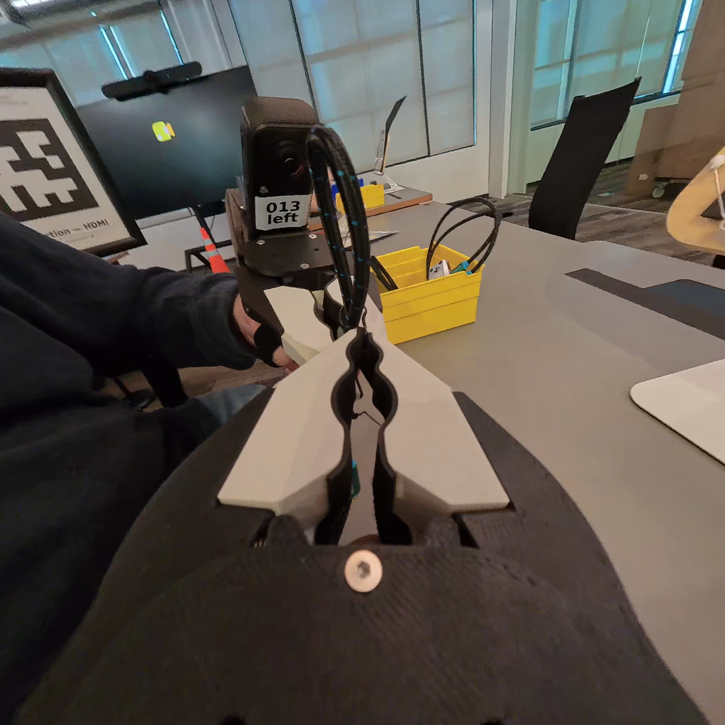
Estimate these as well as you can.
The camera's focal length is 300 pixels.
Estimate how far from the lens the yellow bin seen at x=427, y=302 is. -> 493 mm
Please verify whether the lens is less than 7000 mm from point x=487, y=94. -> yep
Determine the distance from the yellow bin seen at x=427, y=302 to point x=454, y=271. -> 79 mm
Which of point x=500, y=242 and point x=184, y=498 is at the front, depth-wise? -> point x=184, y=498
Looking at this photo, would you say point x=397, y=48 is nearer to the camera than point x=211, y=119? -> nope
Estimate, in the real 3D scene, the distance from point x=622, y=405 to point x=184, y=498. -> 419 mm
